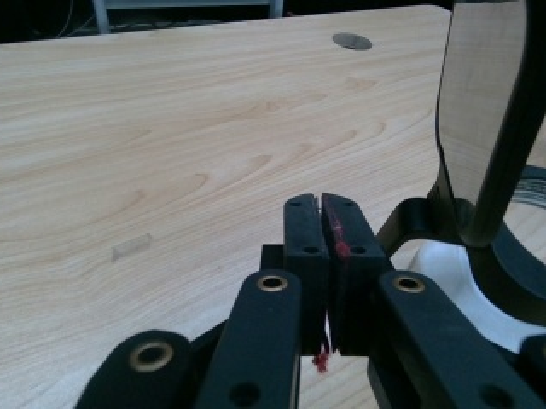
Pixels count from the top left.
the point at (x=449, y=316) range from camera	60 millimetres
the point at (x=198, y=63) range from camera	359 millimetres
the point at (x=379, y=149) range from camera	296 millimetres
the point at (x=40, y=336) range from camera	167 millimetres
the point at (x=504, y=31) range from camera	81 millimetres
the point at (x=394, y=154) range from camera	293 millimetres
